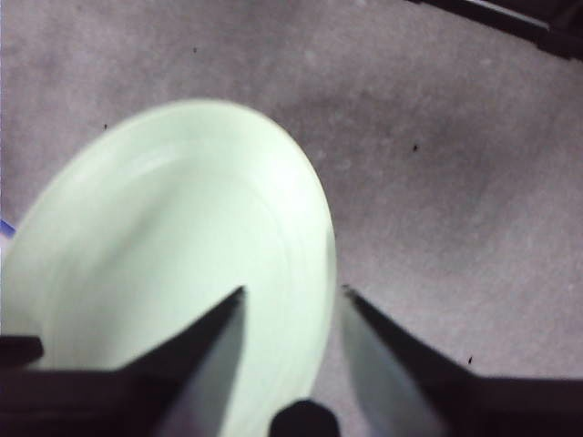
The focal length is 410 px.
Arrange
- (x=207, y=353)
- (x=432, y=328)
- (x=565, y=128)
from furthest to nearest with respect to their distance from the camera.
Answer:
(x=432, y=328) → (x=565, y=128) → (x=207, y=353)

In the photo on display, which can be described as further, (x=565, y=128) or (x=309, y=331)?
(x=565, y=128)

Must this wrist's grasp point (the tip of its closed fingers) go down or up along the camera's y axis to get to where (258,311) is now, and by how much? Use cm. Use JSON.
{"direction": "down", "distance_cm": 2.5}

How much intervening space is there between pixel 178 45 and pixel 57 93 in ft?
0.49

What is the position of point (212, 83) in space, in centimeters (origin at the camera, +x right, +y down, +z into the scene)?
(-7.8, -12.1, 37.1)

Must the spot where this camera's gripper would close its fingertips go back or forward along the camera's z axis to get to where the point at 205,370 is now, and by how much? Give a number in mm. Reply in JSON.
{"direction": "back", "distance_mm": 47}

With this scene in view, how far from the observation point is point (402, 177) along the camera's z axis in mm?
324

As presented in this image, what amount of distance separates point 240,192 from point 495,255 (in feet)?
0.65

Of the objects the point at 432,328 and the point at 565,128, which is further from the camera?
the point at 432,328

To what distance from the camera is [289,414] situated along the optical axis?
3.40 inches

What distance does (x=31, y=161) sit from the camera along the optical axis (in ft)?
1.46

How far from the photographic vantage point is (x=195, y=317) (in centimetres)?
24.1

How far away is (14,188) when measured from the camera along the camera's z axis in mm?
456

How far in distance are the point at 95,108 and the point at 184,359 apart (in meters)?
0.40

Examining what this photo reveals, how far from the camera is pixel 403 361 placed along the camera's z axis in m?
0.09

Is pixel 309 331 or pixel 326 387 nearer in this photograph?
pixel 309 331

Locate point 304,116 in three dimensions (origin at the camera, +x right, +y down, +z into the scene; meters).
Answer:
(0.005, -0.085, 0.347)

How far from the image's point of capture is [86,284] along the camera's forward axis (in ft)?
0.81

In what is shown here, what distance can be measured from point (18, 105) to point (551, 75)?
0.51 m

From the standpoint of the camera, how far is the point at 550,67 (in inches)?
11.37

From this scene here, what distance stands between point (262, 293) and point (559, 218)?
21.9 cm

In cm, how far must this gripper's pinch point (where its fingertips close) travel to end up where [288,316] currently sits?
7.6

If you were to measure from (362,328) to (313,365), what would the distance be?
9.1 centimetres

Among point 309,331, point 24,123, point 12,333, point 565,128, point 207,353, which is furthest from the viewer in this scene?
point 24,123

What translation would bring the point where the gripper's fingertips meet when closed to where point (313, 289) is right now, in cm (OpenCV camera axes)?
(0.7, 1.0, 6.5)

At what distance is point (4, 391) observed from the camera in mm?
54

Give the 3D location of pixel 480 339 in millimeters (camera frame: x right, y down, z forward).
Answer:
(137, 92, 312)
